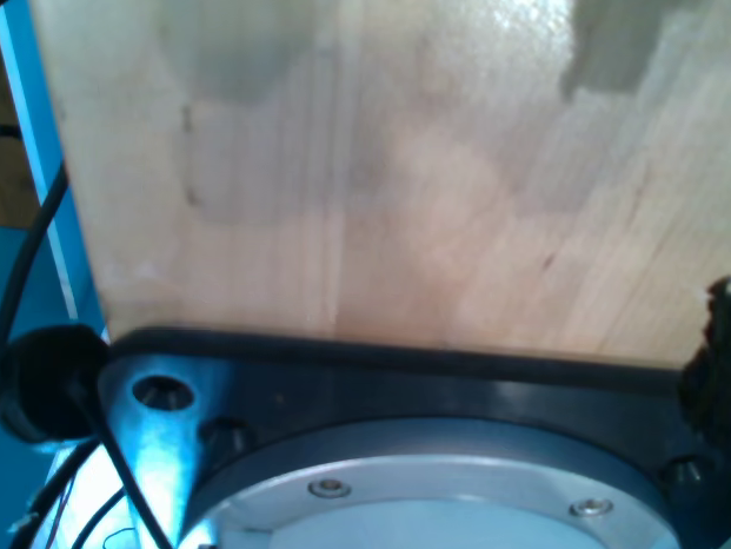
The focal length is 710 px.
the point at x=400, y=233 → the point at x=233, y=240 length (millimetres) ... 29
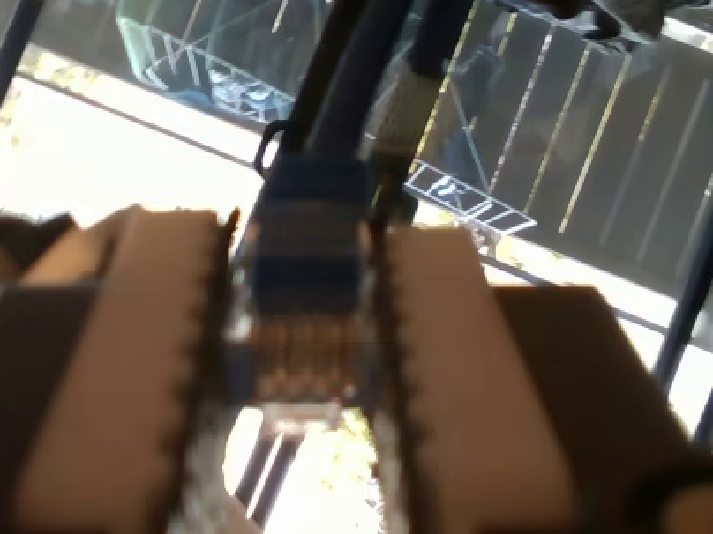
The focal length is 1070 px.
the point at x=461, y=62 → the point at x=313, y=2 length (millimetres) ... 536
